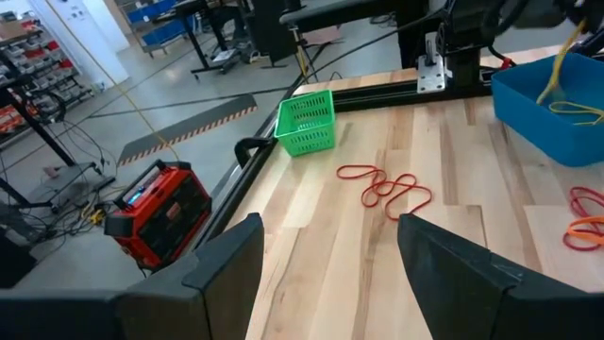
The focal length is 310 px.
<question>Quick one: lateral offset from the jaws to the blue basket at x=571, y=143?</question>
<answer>0.304 meters right, roughly.</answer>
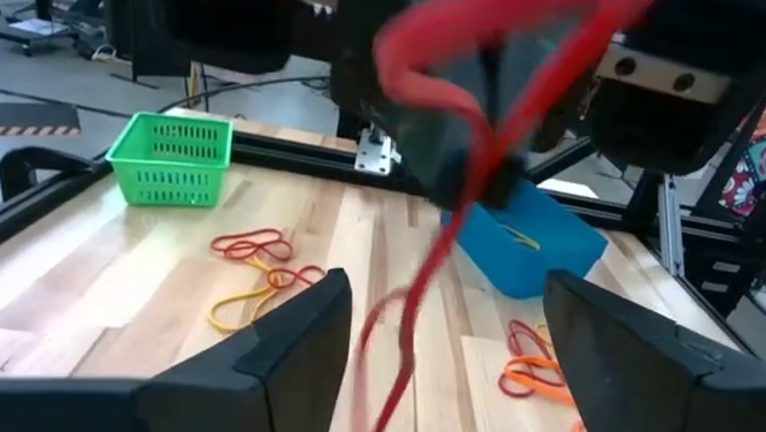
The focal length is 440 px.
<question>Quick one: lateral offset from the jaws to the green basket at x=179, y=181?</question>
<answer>0.255 meters left, roughly.</answer>
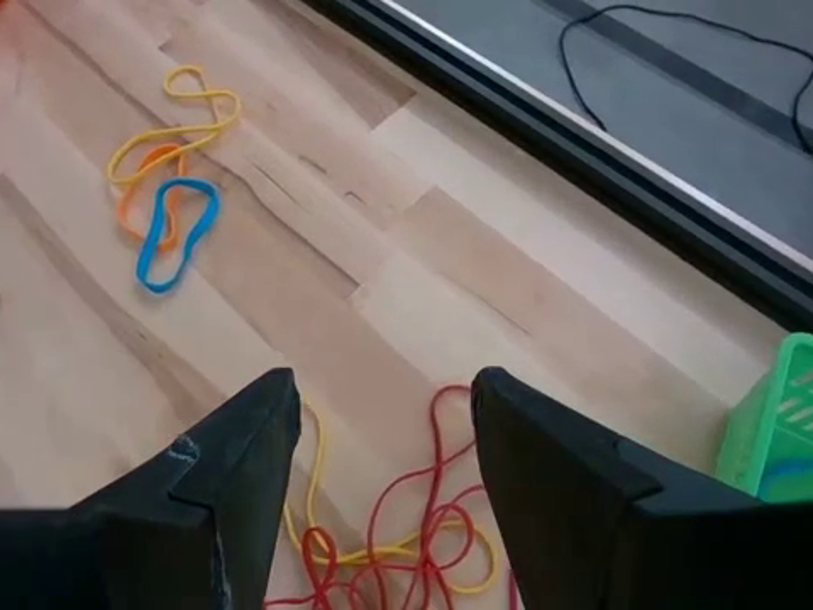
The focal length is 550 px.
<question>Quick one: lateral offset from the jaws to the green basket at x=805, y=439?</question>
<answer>0.195 meters right, roughly.</answer>
